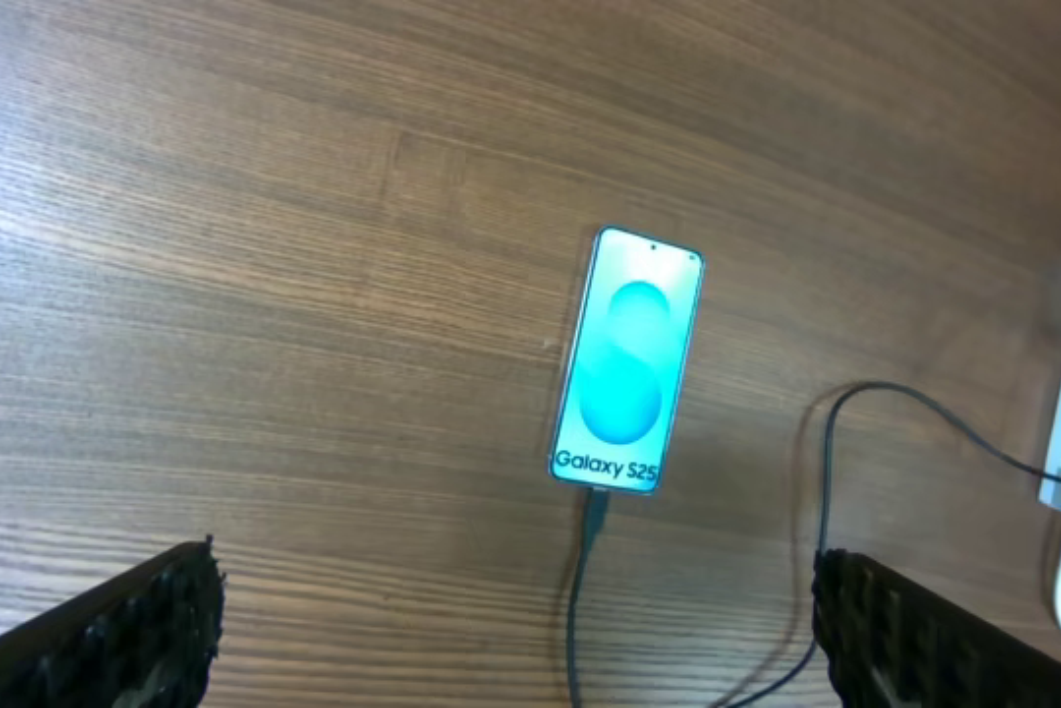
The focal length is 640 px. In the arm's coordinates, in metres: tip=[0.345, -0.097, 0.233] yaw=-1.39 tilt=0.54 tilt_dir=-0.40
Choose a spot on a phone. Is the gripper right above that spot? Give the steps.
Phone: pixel (639, 297)
Going straight down, the gripper lands at: (379, 413)
Error right in the image ≈ 0.145 m
Error up in the image ≈ 0.065 m
Image right, in the arm's axes = (cos(yaw), sin(yaw)) = (cos(-1.39), sin(-1.39)) = (0.180, -0.984)
Image up, in the arm's axes = (-sin(yaw), cos(yaw)) = (0.984, 0.180)
Move = error right × image right + error up × image up = 0.145 × (0.180, -0.984) + 0.065 × (0.984, 0.180) = (0.090, -0.131) m
Target = tip + move = (0.345, -0.097) + (0.090, -0.131) = (0.435, -0.228) m
Length of the move = √(0.090² + (-0.131)²) = 0.159 m
Lined up (within 0.02 m)? 0.159 ≥ 0.02, so no
